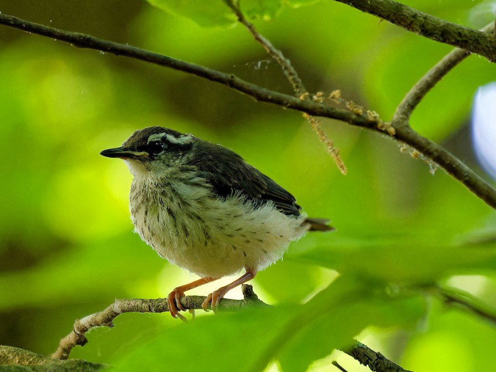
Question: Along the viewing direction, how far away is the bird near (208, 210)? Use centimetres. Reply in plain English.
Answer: The bird near (208, 210) appears at a camera distance of 37.4 centimeters.

